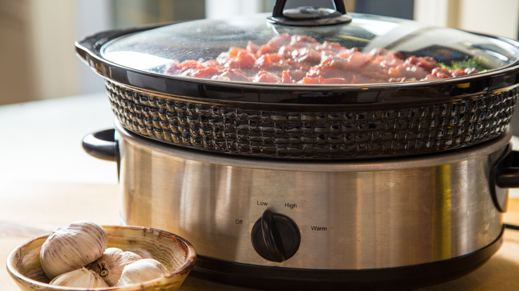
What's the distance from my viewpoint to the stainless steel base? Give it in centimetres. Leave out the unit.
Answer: 68.8
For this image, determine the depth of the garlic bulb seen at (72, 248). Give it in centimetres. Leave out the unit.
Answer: 67.8
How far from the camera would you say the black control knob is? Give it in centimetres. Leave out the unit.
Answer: 68.3
